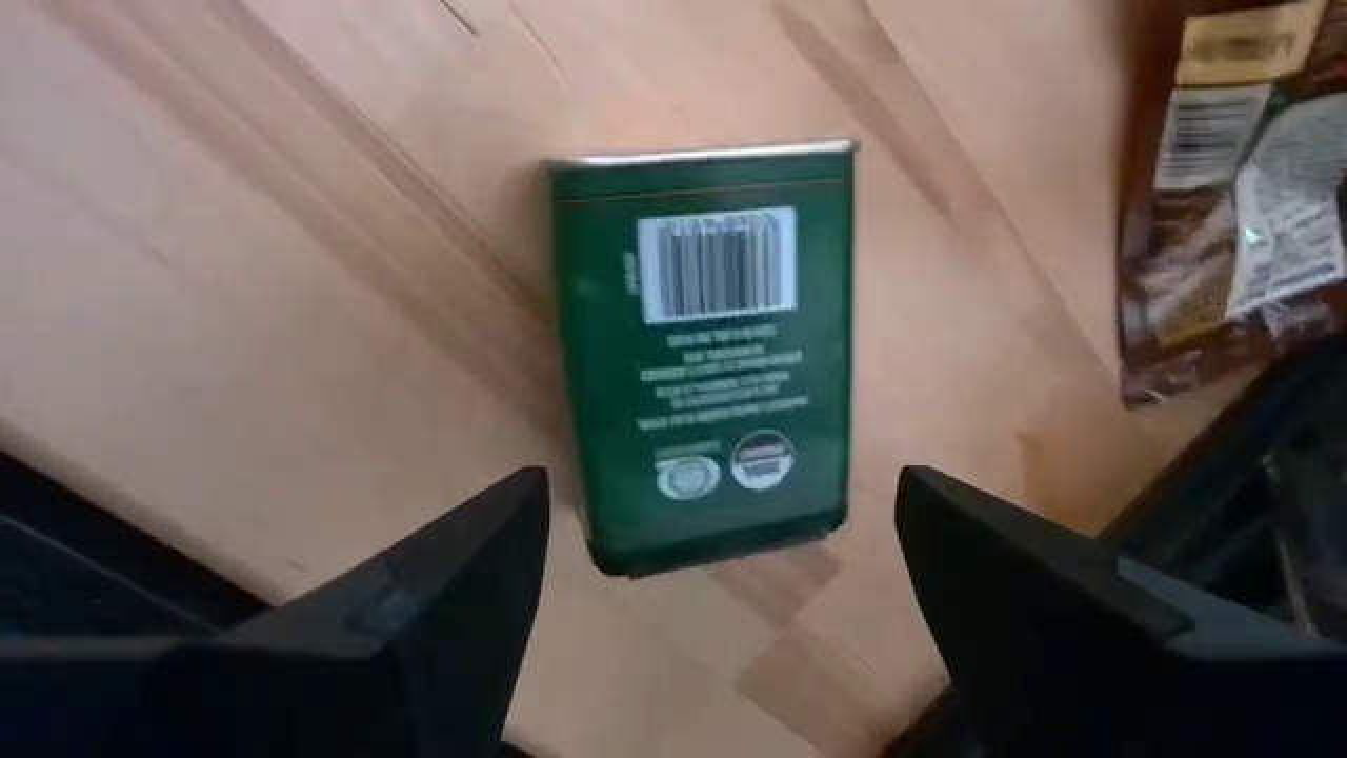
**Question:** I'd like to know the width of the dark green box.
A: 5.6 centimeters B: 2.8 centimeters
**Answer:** A

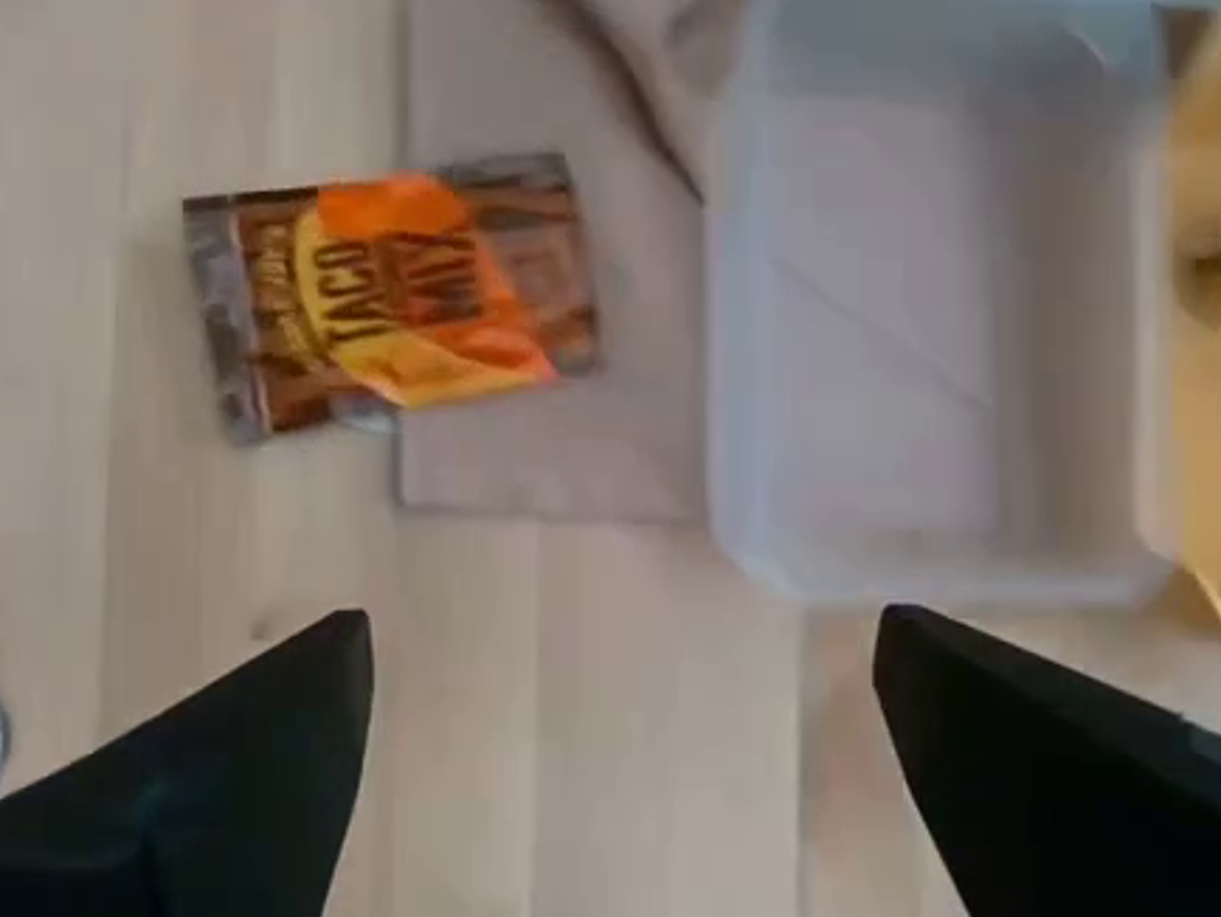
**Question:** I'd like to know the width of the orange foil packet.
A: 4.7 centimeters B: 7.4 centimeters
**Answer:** B

